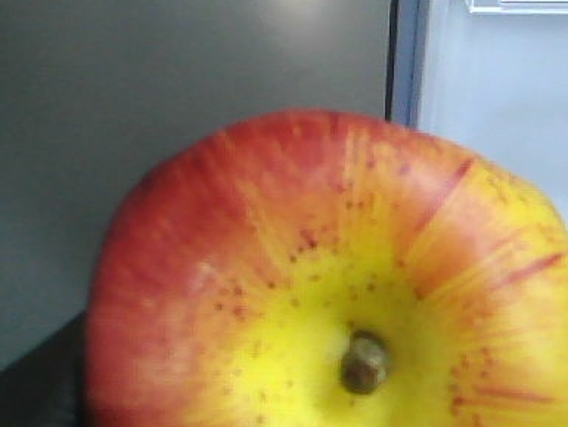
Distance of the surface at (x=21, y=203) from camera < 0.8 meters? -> no
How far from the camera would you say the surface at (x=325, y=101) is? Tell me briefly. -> 2.13 meters or so.
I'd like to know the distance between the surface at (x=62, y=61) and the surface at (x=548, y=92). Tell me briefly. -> 2.01 meters or so.
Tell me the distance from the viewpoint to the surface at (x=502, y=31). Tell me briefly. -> Its depth is about 0.62 meters.
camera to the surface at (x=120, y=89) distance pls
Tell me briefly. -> Close to 2.28 meters.
